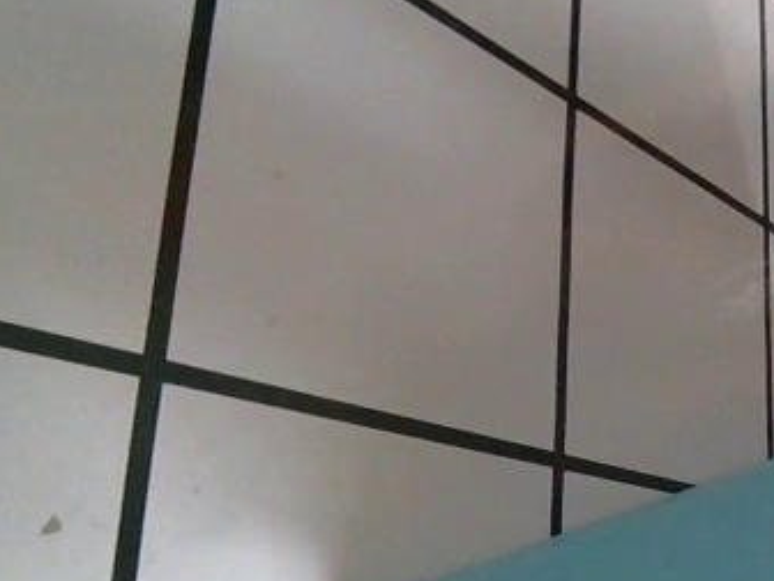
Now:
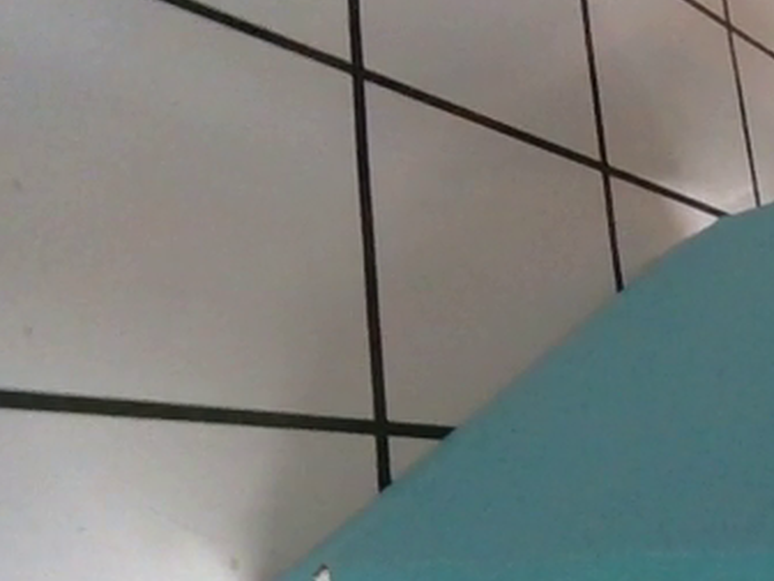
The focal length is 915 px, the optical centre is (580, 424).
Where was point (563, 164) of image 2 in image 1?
[733, 217]
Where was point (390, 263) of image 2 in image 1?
[579, 295]
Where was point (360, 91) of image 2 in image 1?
[572, 119]
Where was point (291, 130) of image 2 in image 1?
[510, 150]
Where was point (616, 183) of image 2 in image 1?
[772, 240]
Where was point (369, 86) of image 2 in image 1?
[580, 115]
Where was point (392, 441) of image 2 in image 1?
[567, 476]
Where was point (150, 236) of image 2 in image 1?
[383, 241]
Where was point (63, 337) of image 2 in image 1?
[299, 333]
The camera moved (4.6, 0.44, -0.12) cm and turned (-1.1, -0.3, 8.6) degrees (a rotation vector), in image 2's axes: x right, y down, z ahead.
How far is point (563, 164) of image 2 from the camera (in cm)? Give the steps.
In image 1: (733, 217)
Lens distortion: small
Without the rotation = (733, 217) rotated by (1.1, 0.3, -8.6) degrees = (704, 177)
Parallax in x = 704 - 563 = 141 px
Pixels from centre = 704 - 580 = 124 px
Depth = (focal length * move right - pixels from centre * move ahead) / parallax = (915 * 4.6 - 124 * (-0.12)) / 141 = (4209 - (-14.88)) / 141 = 4223.88 / 141 = 30.0 cm
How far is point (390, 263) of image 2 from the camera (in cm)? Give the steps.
In image 1: (579, 295)
Lens distortion: small
Without the rotation = (579, 295) rotated by (1.1, 0.3, -8.6) degrees = (563, 278)
Parallax in x = 563 - 390 = 173 px
Pixels from centre = 563 - 580 = -17 px
Depth = (focal length * move right - pixels from centre * move ahead) / parallax = (915 * 4.6 - (-17) * (-0.12)) / 173 = (4209 - 2.04) / 173 = 4206.96 / 173 = 24.3 cm
